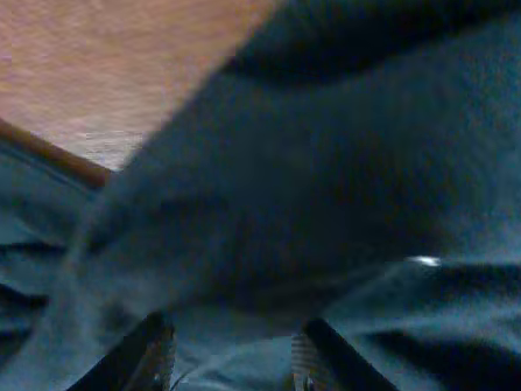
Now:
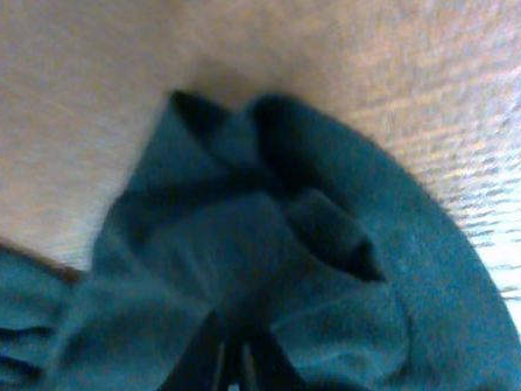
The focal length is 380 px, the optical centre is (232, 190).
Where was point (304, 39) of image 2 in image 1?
out of view
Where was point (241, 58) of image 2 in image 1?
out of view
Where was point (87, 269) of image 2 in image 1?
[127, 166]
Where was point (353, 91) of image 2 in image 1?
out of view
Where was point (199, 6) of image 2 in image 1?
out of view
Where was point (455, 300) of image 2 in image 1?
out of view
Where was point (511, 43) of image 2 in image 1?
out of view
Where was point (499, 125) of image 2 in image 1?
out of view
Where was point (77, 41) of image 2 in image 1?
out of view
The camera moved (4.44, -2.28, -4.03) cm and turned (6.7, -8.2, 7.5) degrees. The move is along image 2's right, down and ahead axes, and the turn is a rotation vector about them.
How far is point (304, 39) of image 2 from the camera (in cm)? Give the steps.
Match in image 1: out of view, so can't triangulate
Depth ~ 9.8 cm
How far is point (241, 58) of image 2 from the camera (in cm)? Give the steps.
Match in image 1: out of view, so can't triangulate
Depth ~ 10.7 cm
